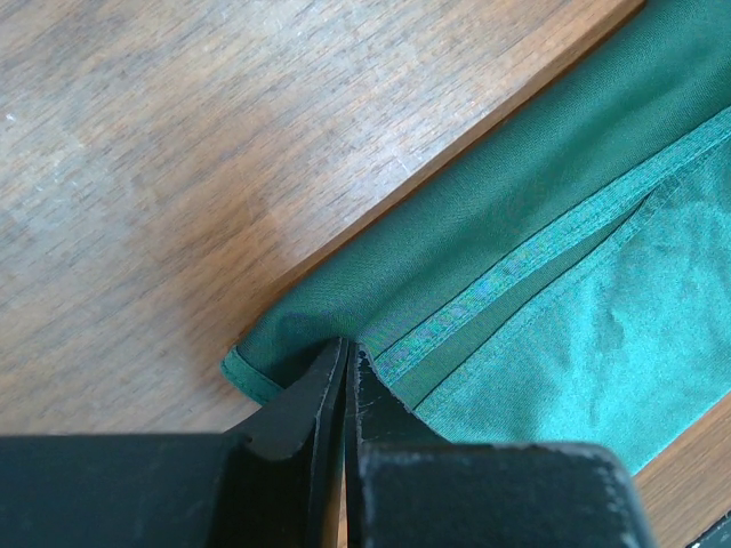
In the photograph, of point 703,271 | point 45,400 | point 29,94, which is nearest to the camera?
point 29,94

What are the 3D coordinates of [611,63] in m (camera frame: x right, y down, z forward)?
(0.078, -0.070, 0.143)

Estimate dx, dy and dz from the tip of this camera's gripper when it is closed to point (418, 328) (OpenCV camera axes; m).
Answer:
(0.024, -0.007, 0.007)

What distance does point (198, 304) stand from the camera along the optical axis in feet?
0.44

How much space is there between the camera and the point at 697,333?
7.95 inches

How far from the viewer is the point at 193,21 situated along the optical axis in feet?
0.36

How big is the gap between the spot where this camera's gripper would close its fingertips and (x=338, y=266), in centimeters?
2.9

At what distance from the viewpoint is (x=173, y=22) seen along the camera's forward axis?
0.11 metres

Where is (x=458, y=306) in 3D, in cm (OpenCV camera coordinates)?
(3.0, 1.0, 15.7)

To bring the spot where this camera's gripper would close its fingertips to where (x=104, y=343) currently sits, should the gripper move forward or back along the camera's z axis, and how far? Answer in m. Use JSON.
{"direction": "back", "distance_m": 0.018}

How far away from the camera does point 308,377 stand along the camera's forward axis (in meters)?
0.11

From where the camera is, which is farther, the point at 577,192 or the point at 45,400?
the point at 577,192

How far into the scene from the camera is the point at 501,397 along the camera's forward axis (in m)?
0.18

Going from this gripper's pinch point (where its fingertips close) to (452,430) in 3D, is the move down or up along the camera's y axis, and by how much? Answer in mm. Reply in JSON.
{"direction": "down", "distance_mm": 36}

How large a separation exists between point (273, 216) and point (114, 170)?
0.04 metres

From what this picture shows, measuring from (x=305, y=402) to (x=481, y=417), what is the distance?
10.7 centimetres

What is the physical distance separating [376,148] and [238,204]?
4.4 centimetres

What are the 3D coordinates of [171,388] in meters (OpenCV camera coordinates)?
(-0.064, 0.035, 0.141)

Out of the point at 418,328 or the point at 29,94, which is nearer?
the point at 29,94

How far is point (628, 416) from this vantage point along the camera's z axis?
207mm

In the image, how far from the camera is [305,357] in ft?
0.48

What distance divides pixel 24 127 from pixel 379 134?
0.09m

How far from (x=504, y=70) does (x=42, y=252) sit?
0.14 metres

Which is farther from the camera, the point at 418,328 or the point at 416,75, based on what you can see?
the point at 418,328

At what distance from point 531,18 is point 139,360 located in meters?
0.16

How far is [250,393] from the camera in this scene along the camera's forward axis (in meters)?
0.14

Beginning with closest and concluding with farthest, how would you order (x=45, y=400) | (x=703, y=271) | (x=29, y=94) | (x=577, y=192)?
(x=29, y=94), (x=45, y=400), (x=577, y=192), (x=703, y=271)
